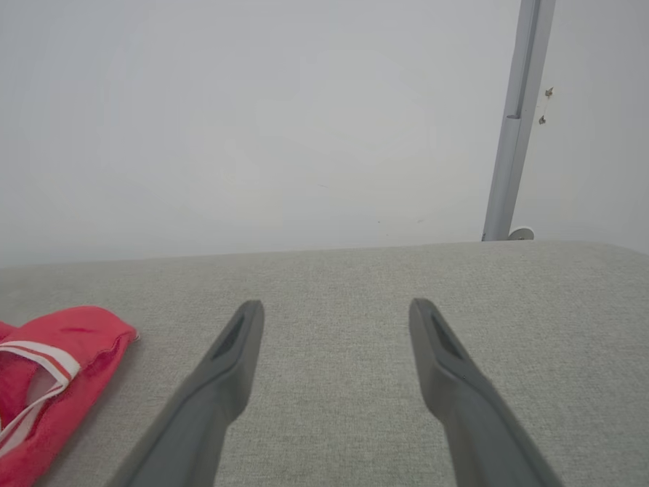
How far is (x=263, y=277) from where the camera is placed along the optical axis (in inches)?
14.53

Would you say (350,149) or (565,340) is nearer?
(565,340)

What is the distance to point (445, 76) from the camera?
469 mm

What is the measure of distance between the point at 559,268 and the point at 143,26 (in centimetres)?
55.4

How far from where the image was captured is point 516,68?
501 millimetres

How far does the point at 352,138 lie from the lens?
0.517 metres

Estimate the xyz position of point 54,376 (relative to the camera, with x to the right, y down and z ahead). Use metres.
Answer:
(-0.158, 0.078, 0.206)

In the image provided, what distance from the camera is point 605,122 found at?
54.0cm

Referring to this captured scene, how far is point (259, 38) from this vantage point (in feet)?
1.486

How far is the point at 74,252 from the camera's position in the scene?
615 millimetres

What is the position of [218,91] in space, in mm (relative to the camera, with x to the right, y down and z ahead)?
(-142, -204, 485)

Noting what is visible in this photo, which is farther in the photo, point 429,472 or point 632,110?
point 632,110

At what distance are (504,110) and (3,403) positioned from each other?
0.596m

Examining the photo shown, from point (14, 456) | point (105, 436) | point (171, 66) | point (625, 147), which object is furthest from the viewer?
point (625, 147)

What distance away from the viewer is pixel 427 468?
0.633 ft

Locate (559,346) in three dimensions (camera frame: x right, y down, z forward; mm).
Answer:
(175, 76, 262)

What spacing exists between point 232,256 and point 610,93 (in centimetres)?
58.9

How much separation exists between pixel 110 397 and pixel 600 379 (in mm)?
336

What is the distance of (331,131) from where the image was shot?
1.678 ft

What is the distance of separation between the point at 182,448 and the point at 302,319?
0.244 meters

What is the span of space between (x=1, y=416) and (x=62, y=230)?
47.6 cm

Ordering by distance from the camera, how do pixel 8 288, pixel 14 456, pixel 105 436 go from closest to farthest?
1. pixel 14 456
2. pixel 105 436
3. pixel 8 288
